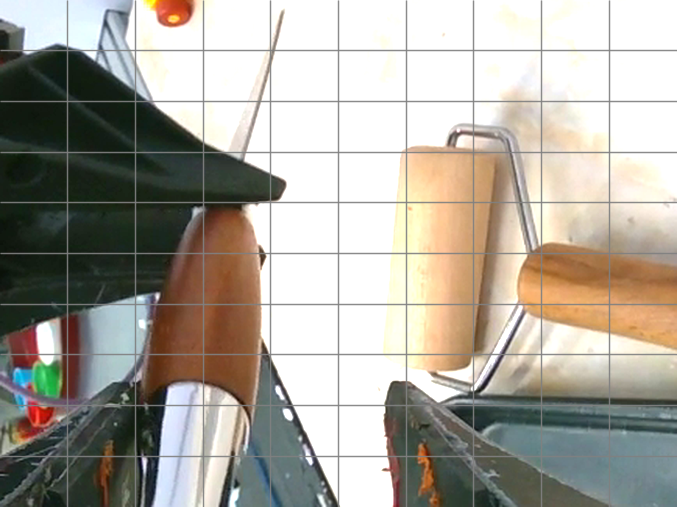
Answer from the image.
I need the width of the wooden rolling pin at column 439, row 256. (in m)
0.039 m.

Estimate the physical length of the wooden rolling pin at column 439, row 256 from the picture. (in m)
0.095 m.

